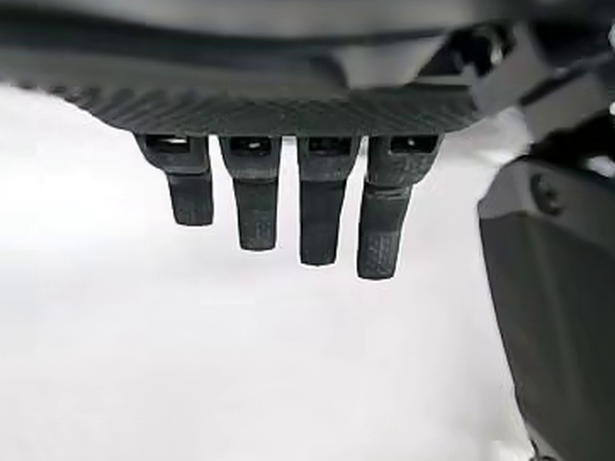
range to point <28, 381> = 598 millimetres
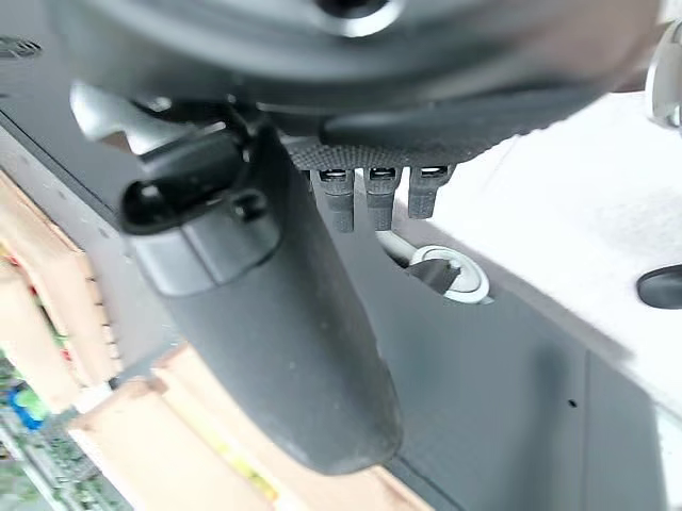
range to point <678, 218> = 420 millimetres
